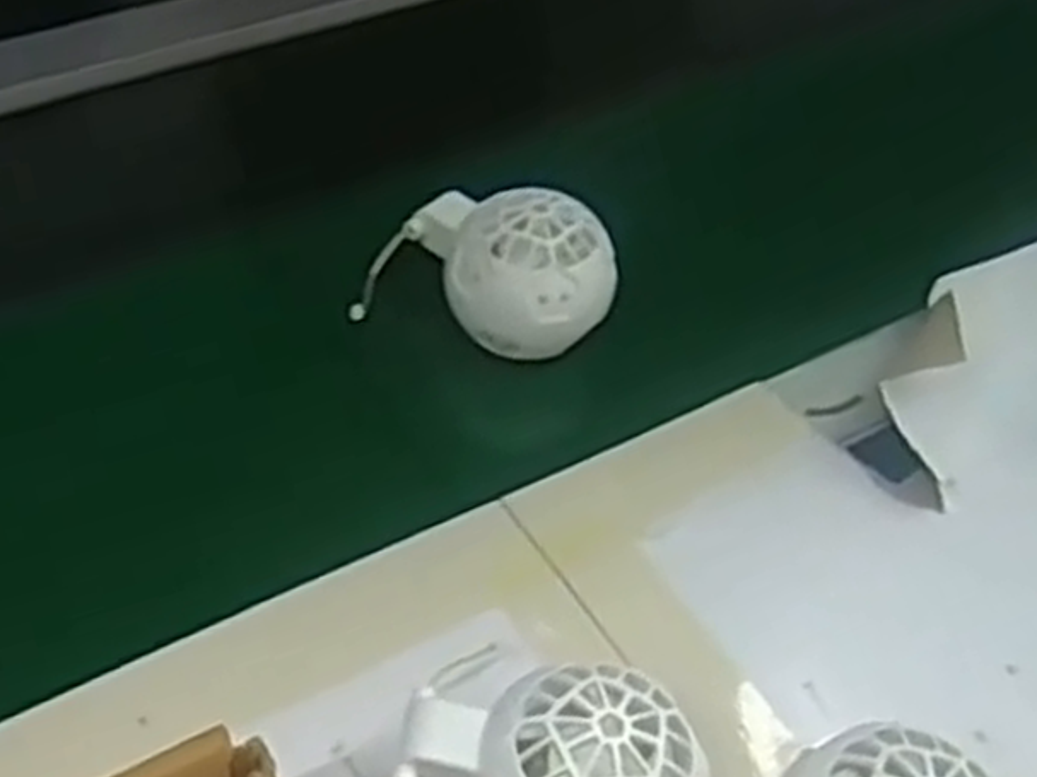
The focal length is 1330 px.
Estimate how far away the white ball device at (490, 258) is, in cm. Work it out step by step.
Endpoints: (366, 275), (618, 273)
Real size ≈ 9.6 cm
Size in the image = √((618 - 366)² + (275 - 273)²) = 252 px
Distance from the camera = focal length · real size / size in the image = 1330 · 9.6 / 252 = 50.7 cm
